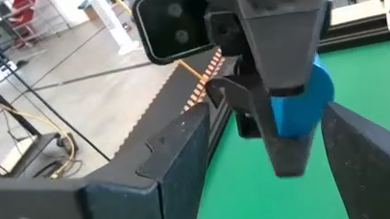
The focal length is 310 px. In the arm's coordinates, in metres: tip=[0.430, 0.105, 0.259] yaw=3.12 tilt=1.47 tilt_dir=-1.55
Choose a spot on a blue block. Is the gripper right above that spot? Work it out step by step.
Blue block: at (305, 105)
Where the gripper would land: (295, 177)
Gap right in the image ≈ 0.015 m
Gap up in the image ≈ 0.019 m
Image right, in the arm's axes = (cos(yaw), sin(yaw)) = (cos(3.12), sin(3.12)) = (-1.000, 0.022)
Image up, in the arm's axes = (-sin(yaw), cos(yaw)) = (-0.022, -1.000)
Move = gap right × image right + gap up × image up = 0.015 × (-1.000, 0.022) + 0.019 × (-0.022, -1.000) = (-0.015, -0.019) m
New position = tip + move = (0.430, 0.105) + (-0.015, -0.019) = (0.415, 0.086) m
Distance to move = √((-0.015)² + (-0.019)²) = 0.024 m
Lined up (within 0.02 m)? 0.024 ≥ 0.02, so no
